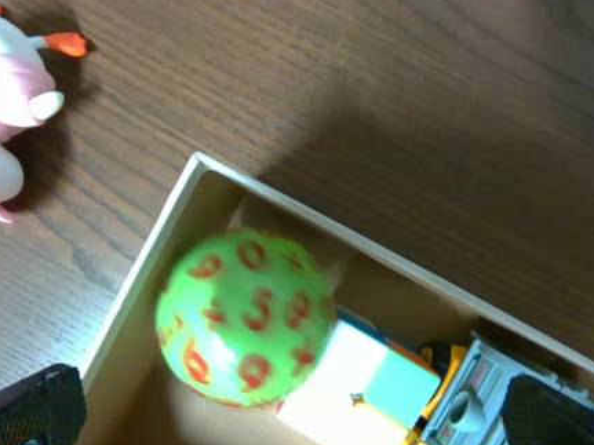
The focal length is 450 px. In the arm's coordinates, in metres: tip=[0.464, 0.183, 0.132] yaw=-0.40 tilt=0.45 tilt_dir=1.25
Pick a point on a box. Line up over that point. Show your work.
Box: at (166, 441)
Going straight down, the gripper lands at: (296, 347)
Offset right in the picture ≈ -0.073 m
Offset up in the picture ≈ -0.070 m
Picture right, in the arm's axes = (cos(yaw), sin(yaw)) = (cos(-0.40), sin(-0.40)) = (0.921, -0.389)
Picture up, in the arm's axes = (-sin(yaw), cos(yaw)) = (0.389, 0.921)
Move = offset right × picture right + offset up × picture up = -0.073 × (0.921, -0.389) + (-0.070) × (0.389, 0.921) = (-0.094, -0.036) m
Target = tip + move = (0.464, 0.183) + (-0.094, -0.036) = (0.370, 0.147) m
Distance to move = √((-0.094)² + (-0.036)²) = 0.101 m
Already lined up (within 0.02 m)? 0.101 ≥ 0.02, so no
